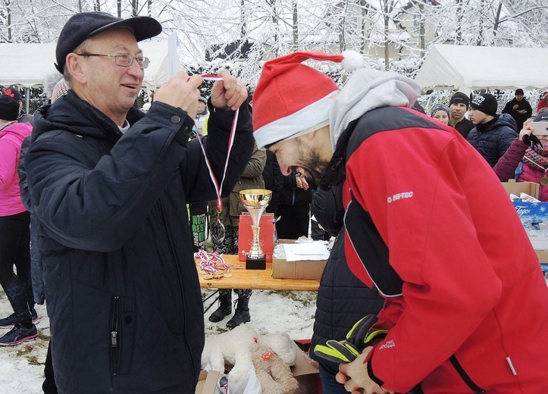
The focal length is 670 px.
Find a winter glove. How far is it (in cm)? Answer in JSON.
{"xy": [351, 342], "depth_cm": 170.1}
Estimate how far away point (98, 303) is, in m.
1.58
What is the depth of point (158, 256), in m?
1.67
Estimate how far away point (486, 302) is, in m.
1.29
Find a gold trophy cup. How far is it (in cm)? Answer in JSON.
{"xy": [255, 213], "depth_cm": 298.3}
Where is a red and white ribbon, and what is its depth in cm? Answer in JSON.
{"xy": [228, 153], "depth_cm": 181.9}
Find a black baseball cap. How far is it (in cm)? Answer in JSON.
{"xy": [96, 26], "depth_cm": 165.2}
